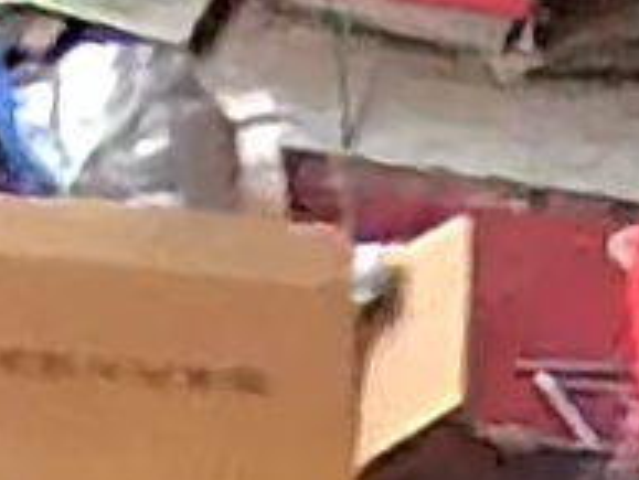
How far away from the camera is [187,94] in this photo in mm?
938

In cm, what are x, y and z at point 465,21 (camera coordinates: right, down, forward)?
(18.9, -28.4, 272.7)

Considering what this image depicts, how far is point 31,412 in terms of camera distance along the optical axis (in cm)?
74.5

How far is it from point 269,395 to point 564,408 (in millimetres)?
215

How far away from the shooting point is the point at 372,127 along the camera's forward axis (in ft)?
8.888

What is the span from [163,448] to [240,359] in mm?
64

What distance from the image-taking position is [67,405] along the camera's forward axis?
0.742 meters

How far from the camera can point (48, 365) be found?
72.7 cm

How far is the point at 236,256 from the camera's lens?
671 millimetres

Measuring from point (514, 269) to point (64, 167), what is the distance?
203 mm

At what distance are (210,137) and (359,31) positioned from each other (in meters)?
1.802

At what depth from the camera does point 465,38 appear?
272.5cm

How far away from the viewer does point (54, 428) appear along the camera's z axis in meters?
0.750

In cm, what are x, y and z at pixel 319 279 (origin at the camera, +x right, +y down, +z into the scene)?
(0.0, 1.3, 68.1)

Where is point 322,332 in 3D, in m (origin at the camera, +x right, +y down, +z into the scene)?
(0.001, 0.031, 0.697)

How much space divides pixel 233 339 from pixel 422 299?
143mm

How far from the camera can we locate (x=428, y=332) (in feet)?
2.667

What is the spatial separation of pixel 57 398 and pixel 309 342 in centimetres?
10.0
